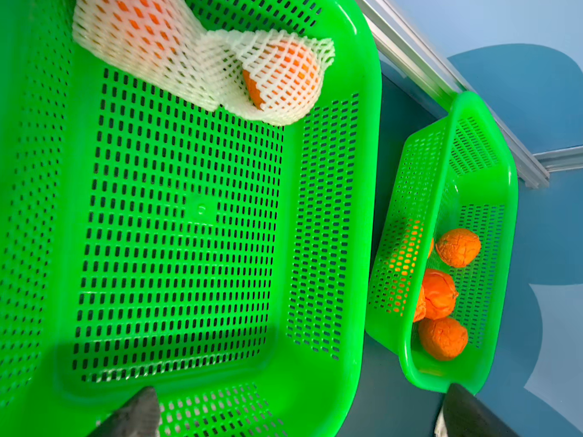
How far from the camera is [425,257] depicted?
30.9 centimetres

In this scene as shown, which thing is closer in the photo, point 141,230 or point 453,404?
point 453,404

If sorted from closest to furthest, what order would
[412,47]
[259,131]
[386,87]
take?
[259,131], [412,47], [386,87]

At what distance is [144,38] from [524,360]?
82.4cm

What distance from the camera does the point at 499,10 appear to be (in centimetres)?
31.6

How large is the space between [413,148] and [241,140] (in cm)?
25.1

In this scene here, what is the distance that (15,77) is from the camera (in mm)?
136

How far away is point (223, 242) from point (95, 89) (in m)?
0.15

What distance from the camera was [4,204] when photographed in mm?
139

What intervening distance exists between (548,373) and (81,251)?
813 mm

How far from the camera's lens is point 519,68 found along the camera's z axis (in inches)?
15.53

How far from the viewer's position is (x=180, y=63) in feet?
0.70

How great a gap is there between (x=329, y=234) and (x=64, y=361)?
0.746ft

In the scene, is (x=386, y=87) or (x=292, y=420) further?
(x=386, y=87)

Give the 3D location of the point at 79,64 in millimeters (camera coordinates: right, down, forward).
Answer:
(-152, -104, 214)

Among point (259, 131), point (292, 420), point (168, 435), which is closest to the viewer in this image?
point (168, 435)

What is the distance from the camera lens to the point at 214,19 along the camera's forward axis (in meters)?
0.26

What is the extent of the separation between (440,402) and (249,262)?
0.49 meters

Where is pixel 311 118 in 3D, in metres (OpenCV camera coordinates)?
(0.022, -0.099, 0.305)

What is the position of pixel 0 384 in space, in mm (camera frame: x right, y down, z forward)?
(-151, 80, 152)

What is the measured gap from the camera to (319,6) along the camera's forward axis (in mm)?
239

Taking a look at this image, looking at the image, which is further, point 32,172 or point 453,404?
point 32,172

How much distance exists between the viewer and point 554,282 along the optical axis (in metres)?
0.58
